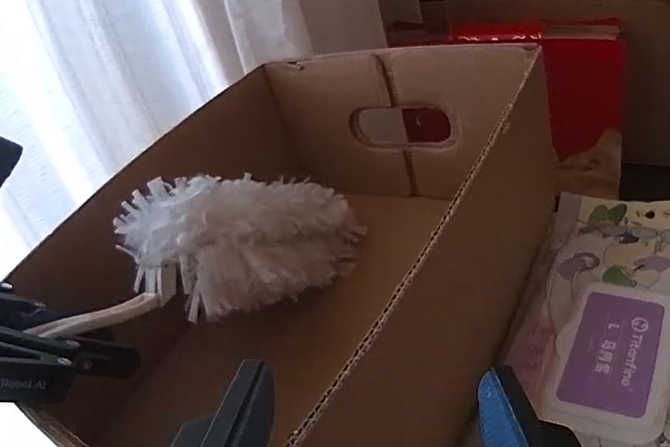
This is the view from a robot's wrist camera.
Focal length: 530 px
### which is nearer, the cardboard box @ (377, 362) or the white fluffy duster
The cardboard box is nearer the lens.

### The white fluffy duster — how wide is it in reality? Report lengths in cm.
About 8.4 centimeters, judging by the image.

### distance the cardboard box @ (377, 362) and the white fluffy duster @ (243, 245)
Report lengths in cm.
approx 18.4 centimeters

